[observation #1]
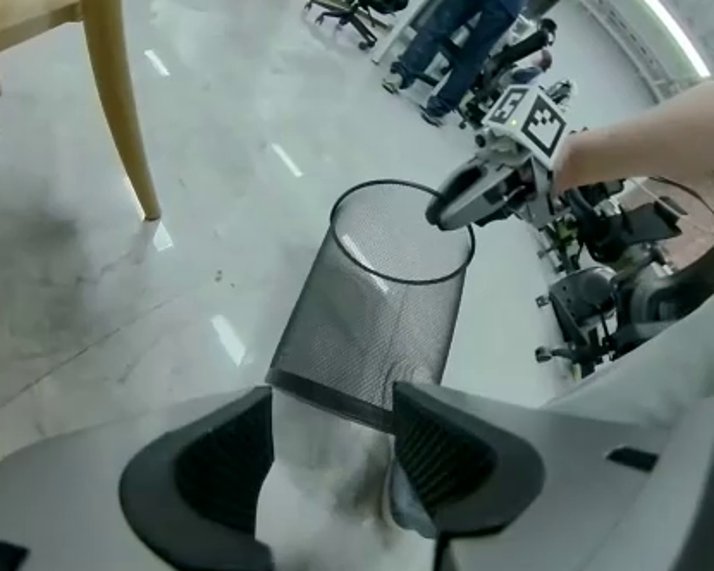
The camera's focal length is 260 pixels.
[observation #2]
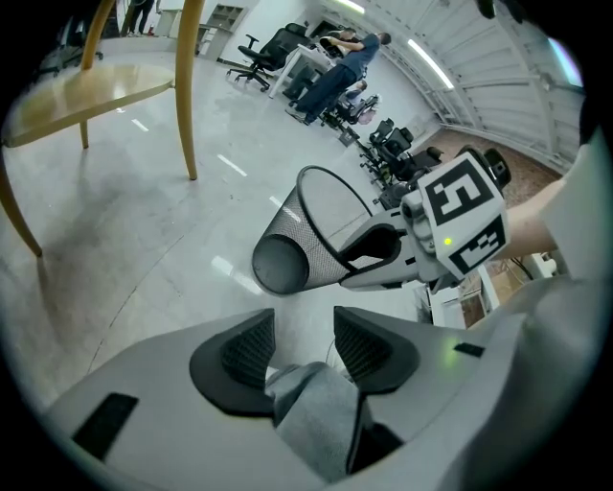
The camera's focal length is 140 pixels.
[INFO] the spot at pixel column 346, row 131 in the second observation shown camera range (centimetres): 200.9
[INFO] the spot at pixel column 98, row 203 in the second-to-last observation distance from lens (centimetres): 26.7
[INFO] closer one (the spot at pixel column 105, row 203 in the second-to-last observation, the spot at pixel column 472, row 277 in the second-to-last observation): spot at pixel column 105, row 203 in the second-to-last observation
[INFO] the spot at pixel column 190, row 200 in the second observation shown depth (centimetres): 34.1
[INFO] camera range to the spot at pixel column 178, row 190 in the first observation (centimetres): 35.5
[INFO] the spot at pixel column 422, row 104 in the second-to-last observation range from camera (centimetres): 149.4
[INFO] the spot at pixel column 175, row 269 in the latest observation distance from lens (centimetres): 25.7
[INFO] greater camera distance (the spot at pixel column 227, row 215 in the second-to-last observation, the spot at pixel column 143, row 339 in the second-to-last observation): spot at pixel column 227, row 215 in the second-to-last observation
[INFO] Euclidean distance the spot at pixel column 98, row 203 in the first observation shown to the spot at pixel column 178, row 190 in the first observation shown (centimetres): 12.9
